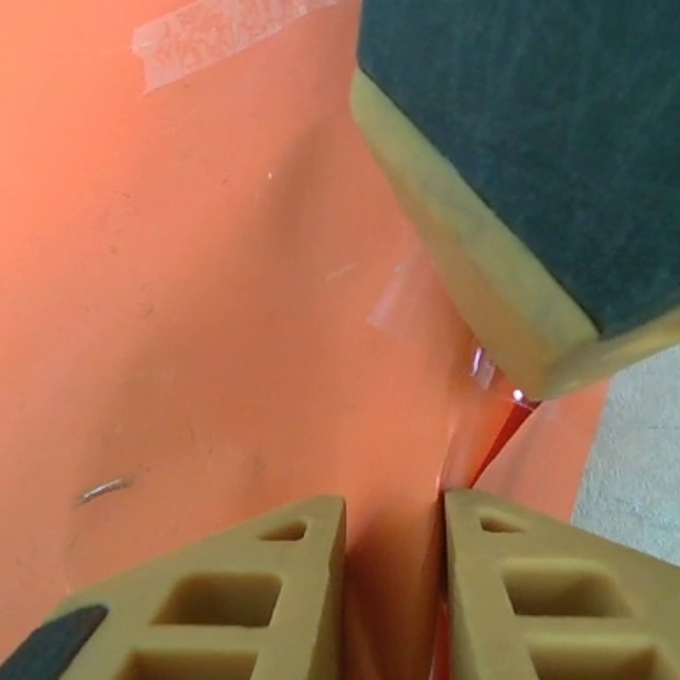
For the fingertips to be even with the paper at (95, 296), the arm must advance 5.6 cm.
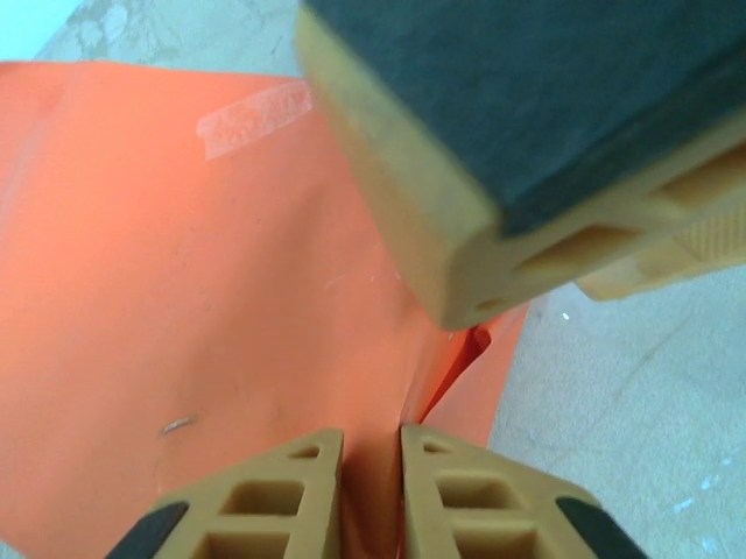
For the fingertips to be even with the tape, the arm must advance 10.5 cm.
